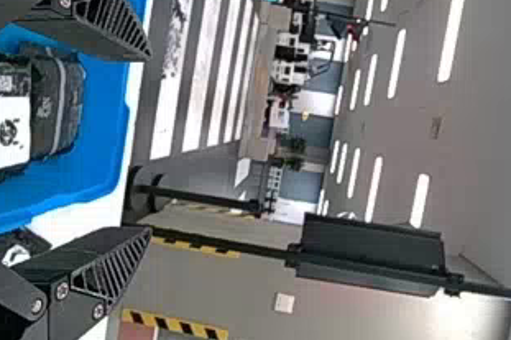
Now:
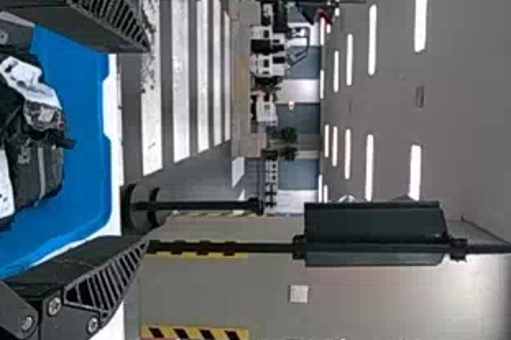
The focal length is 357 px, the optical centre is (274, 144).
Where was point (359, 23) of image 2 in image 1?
[385, 45]
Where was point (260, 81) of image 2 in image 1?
[278, 87]
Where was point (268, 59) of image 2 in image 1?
[290, 67]
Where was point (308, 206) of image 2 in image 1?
[308, 216]
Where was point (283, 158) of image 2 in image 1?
[288, 167]
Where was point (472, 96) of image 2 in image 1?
[489, 133]
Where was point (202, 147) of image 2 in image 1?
[211, 142]
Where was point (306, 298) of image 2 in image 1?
[291, 308]
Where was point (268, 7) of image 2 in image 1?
[298, 16]
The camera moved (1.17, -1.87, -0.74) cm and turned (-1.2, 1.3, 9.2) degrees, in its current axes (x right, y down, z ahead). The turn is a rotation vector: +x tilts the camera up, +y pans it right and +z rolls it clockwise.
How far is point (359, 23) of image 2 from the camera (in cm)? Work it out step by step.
Same point in image 1: (385, 45)
Lens distortion: small
With the camera's turn undone = (385, 45) rotated by (1.2, -1.3, -9.2) degrees = (359, 22)
Shift in y = 22 - 23 = -1 px, too small to triangulate
Depth ≈ 762.0 cm
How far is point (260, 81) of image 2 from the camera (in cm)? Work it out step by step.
Same point in image 1: (278, 87)
Lens distortion: small
With the camera's turn undone = (278, 87) rotated by (1.2, -1.3, -9.2) degrees = (260, 80)
Shift in y = 80 - 81 = -1 px, too small to triangulate
Depth ≈ 1041.0 cm
